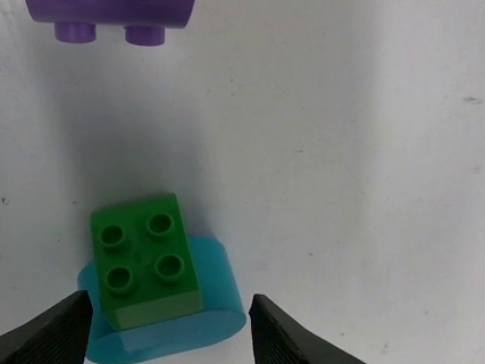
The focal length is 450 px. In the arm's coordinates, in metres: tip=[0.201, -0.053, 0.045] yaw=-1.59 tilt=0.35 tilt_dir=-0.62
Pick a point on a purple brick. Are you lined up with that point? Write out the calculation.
Purple brick: at (108, 0)
Where the gripper would land: (168, 299)
Gap right in the image ≈ -0.013 m
Gap up in the image ≈ 0.091 m
Image right, in the arm's axes = (cos(yaw), sin(yaw)) = (cos(-1.59), sin(-1.59)) = (-0.019, -1.000)
Image up, in the arm's axes = (-sin(yaw), cos(yaw)) = (1.000, -0.019)
Move = gap right * image right + gap up * image up = -0.013 * (-0.019, -1.000) + 0.091 * (1.000, -0.019) = (0.091, 0.011) m
New position = tip + move = (0.201, -0.053) + (0.091, 0.011) = (0.292, -0.042) m
Length of the move = sqrt(0.091^2 + 0.011^2) = 0.092 m
Lined up (within 0.02 m)? 0.092 >= 0.02, so no
